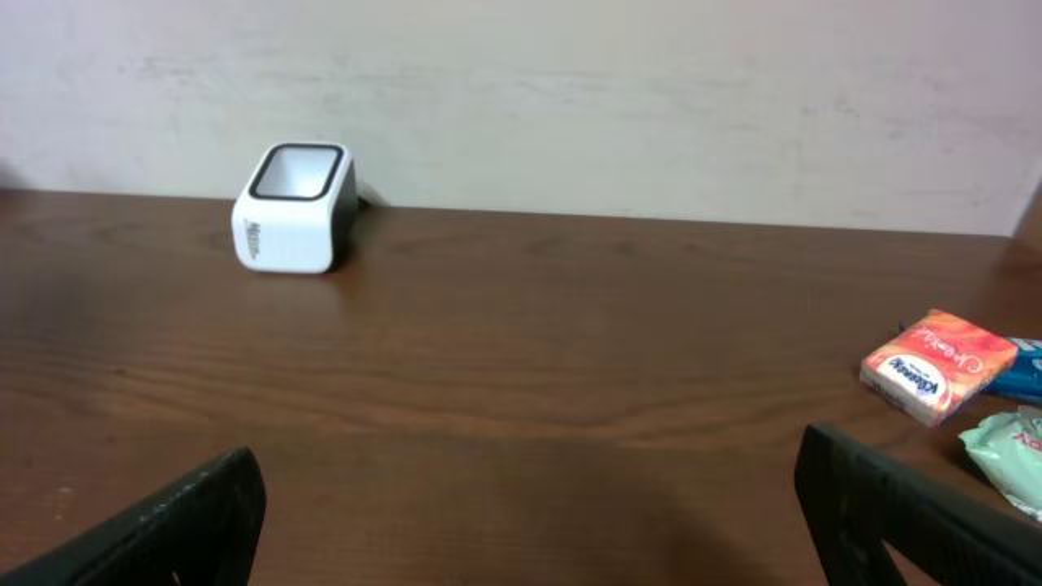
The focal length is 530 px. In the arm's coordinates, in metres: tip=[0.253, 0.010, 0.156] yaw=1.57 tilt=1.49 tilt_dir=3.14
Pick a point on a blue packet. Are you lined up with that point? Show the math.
Blue packet: pixel (1018, 383)
Where the gripper would land, going straight down: below the picture
Offset right in the picture ≈ 0.349 m
Offset up in the picture ≈ 0.221 m
Picture right, in the arm's axes = (cos(yaw), sin(yaw)) = (cos(1.57), sin(1.57)) = (0.001, 1.000)
Picture up, in the arm's axes = (-sin(yaw), cos(yaw)) = (-1.000, 0.001)
Move = offset right × picture right + offset up × picture up = 0.349 × (0.001, 1.000) + 0.221 × (-1.000, 0.001) = (-0.221, 0.349) m
Target = tip + move = (0.253, 0.010) + (-0.221, 0.349) = (0.032, 0.359) m
Length of the move = √((-0.221)² + 0.349²) = 0.413 m
Lined up (within 0.02 m)? 0.413 ≥ 0.02, so no
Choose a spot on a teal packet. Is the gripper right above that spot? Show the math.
Teal packet: pixel (1003, 441)
Where the gripper would land, going straight down: below the picture
Offset right in the picture ≈ 0.270 m
Offset up in the picture ≈ 0.146 m
Picture right, in the arm's axes = (cos(yaw), sin(yaw)) = (cos(1.57), sin(1.57)) = (0.001, 1.000)
Picture up, in the arm's axes = (-sin(yaw), cos(yaw)) = (-1.000, 0.001)
Move = offset right × picture right + offset up × picture up = 0.270 × (0.001, 1.000) + 0.146 × (-1.000, 0.001) = (-0.146, 0.270) m
Target = tip + move = (0.253, 0.010) + (-0.146, 0.270) = (0.107, 0.280) m
Length of the move = √((-0.146)² + 0.270²) = 0.307 m
Lined up (within 0.02 m)? 0.307 ≥ 0.02, so no
